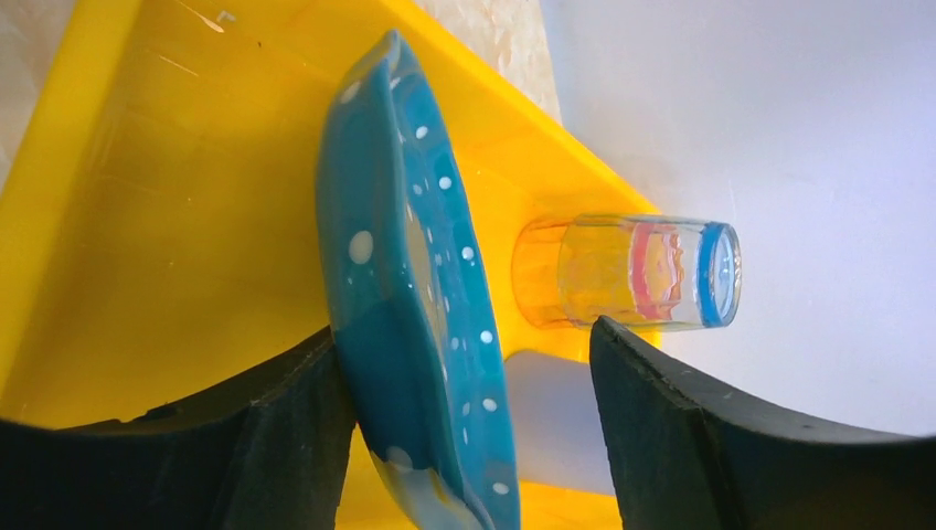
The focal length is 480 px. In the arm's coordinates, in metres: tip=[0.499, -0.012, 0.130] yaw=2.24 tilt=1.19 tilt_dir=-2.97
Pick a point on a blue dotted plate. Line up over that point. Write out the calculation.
Blue dotted plate: at (414, 328)
Going straight down, the gripper lands at: (296, 320)
Offset right in the picture ~ -0.050 m (measured in the arm's xy plane; from this camera angle, the point appears right of the landing spot)
Offset up in the picture ~ 0.001 m
Picture right, in the arm's axes = (cos(yaw), sin(yaw)) = (cos(2.24), sin(2.24)) = (-0.620, 0.784)
Picture up, in the arm's axes = (-sin(yaw), cos(yaw)) = (-0.784, -0.620)
Move = offset right * picture right + offset up * picture up = -0.050 * (-0.620, 0.784) + 0.001 * (-0.784, -0.620) = (0.030, -0.040) m
Goal = tip + move = (0.499, -0.012) + (0.030, -0.040) = (0.529, -0.052) m
Distance to move = sqrt(0.030**2 + (-0.040)**2) = 0.050 m
Lined up before moving (within 0.02 m)? 0.050 >= 0.02, so no
